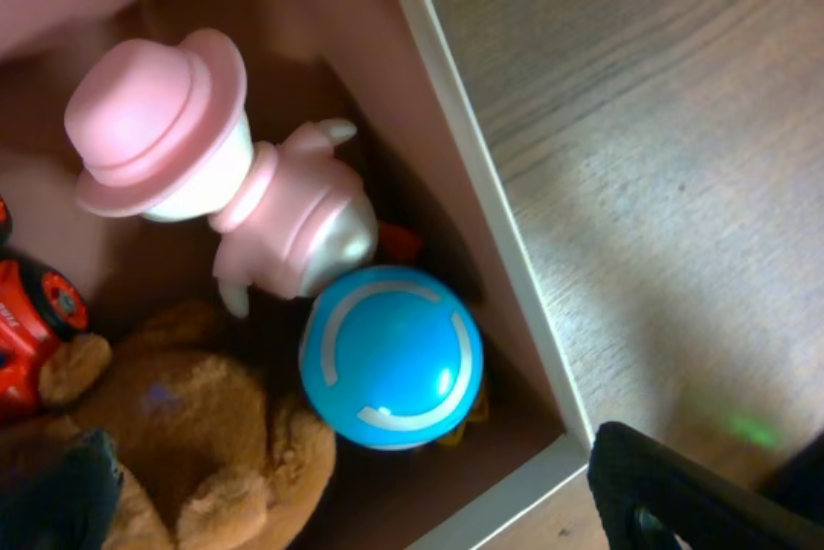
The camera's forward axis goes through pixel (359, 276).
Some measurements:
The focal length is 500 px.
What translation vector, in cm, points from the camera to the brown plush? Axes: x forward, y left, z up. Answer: (14.1, 3.9, -5.0)
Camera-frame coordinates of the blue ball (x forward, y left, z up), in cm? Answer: (14.0, -1.0, -1.9)
